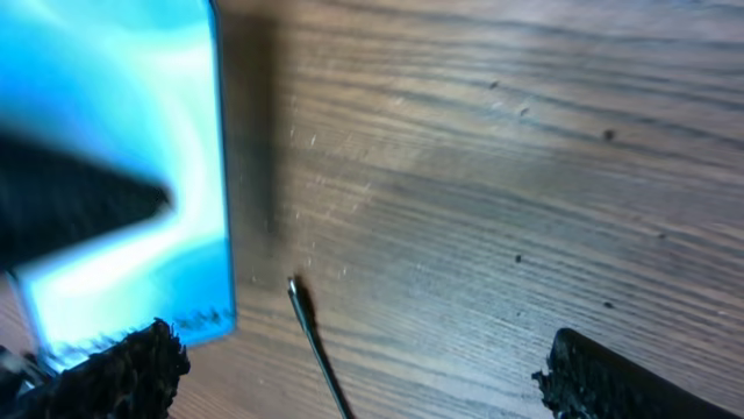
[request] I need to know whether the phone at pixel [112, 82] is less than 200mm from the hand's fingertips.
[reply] yes
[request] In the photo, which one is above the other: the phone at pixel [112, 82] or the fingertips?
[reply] the phone at pixel [112, 82]
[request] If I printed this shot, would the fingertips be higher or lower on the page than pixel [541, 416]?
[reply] higher
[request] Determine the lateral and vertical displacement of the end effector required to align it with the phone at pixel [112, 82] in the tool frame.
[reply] left by 89mm, then up by 57mm
